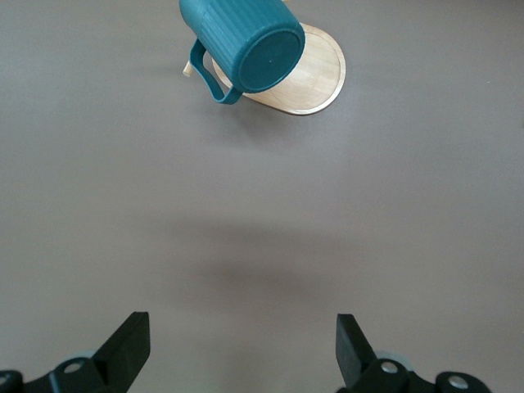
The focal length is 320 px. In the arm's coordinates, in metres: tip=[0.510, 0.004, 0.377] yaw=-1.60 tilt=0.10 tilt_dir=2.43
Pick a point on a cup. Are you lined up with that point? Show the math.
Cup: pixel (245, 45)
Spot straight below the gripper: (272, 199)
Gap right in the image ≈ -0.009 m
Gap up in the image ≈ 0.170 m
Image right, in the arm's axes = (cos(yaw), sin(yaw)) = (cos(-1.60), sin(-1.60)) = (-0.029, -1.000)
Image up, in the arm's axes = (-sin(yaw), cos(yaw)) = (1.000, -0.029)
Move = gap right · image right + gap up · image up = -0.009 · (-0.029, -1.000) + 0.170 · (1.000, -0.029) = (0.170, 0.004) m
Target = tip + move = (0.510, 0.004) + (0.170, 0.004) = (0.680, 0.008) m
Length of the move = √(0.170² + 0.004²) = 0.170 m
Lined up (within 0.02 m)? 0.170 ≥ 0.02, so no
